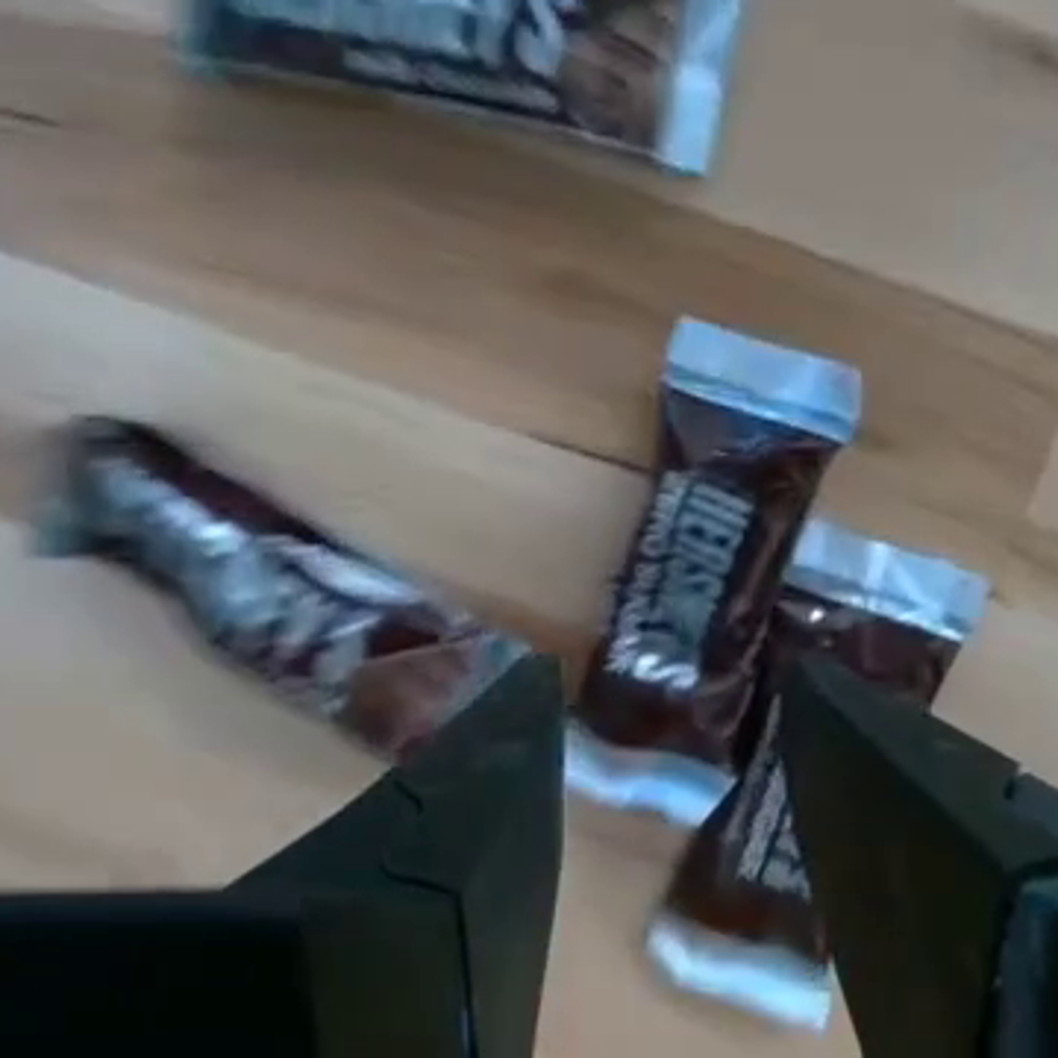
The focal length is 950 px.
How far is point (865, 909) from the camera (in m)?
0.08
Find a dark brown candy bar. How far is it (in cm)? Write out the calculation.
Location: (307, 612)
Edges: (226, 653), (303, 521)
Size in pixels = √((303 − 226)² + (653 − 521)²) = 153 px
Real size ≈ 2.4 cm
Distance = focal length × real size / size in pixels = 950 × 2.4 / 153 = 14.9 cm
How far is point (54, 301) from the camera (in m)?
0.16
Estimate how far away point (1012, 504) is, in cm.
15.7
